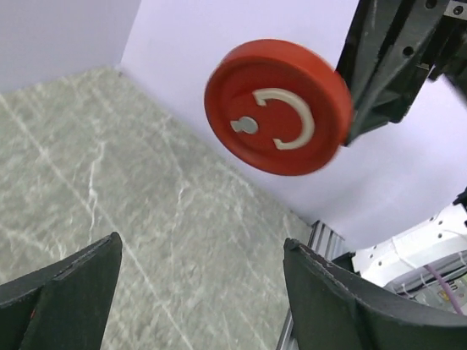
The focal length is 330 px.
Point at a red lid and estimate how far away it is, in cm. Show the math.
Pixel: (278, 106)
Edge pixels: (219, 66), (338, 148)
Size in the image = √((338 - 219)² + (148 - 66)²) = 145 px
Actual size ≈ 10.5 cm
Distance = focal length · actual size / size in the image = 330 · 10.5 / 145 = 23.9 cm
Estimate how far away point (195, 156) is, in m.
0.822
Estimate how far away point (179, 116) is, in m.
0.928
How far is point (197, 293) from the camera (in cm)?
57.7
